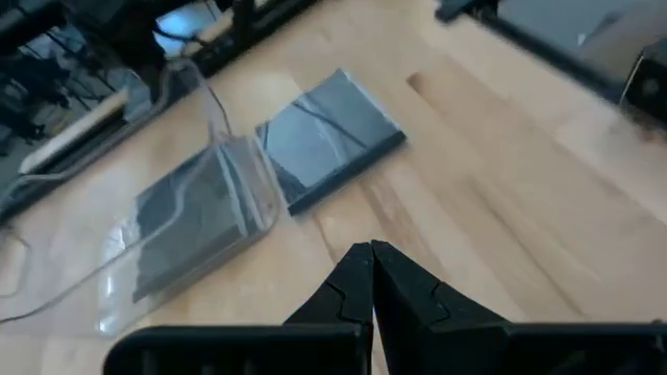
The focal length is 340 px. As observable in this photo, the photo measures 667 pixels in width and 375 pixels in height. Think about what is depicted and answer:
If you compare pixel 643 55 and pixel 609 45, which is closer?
pixel 643 55

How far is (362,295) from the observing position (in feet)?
0.228

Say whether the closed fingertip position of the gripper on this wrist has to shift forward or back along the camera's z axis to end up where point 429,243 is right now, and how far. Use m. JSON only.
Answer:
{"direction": "forward", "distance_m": 0.132}

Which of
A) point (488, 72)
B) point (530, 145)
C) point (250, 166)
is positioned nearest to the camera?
point (530, 145)

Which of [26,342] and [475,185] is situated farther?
[26,342]

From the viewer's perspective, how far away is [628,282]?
0.183m

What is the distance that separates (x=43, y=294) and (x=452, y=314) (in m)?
0.523

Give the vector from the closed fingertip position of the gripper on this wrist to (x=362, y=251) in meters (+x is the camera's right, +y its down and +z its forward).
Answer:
(-0.003, -0.002, -0.013)

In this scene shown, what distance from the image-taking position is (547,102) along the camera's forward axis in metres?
0.259

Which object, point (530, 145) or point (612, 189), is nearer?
point (612, 189)

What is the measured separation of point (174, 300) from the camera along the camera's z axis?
0.314 metres

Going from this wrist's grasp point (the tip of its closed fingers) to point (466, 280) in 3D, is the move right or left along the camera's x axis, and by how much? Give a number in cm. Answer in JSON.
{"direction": "right", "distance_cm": 7.4}

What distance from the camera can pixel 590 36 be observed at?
0.273 metres

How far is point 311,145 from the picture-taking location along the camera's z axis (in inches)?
13.46

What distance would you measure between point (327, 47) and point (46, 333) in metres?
0.461

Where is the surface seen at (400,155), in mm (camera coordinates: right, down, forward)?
(55, -31, 292)

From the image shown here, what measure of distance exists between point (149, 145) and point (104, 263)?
18.0cm

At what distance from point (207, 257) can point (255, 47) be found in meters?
0.338

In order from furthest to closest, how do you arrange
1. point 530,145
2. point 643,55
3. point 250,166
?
1. point 250,166
2. point 530,145
3. point 643,55

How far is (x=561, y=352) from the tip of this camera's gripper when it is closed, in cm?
7.5

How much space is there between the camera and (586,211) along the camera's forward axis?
0.686 feet

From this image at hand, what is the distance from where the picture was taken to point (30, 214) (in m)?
0.534

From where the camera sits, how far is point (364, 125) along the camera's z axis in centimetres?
32.4

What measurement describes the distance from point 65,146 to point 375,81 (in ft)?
1.779

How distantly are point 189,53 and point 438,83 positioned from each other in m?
0.391

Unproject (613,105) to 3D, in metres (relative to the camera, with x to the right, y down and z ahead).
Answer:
(0.195, -0.061, 0.235)

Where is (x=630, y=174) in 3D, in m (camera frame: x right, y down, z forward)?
(0.184, -0.011, 0.210)
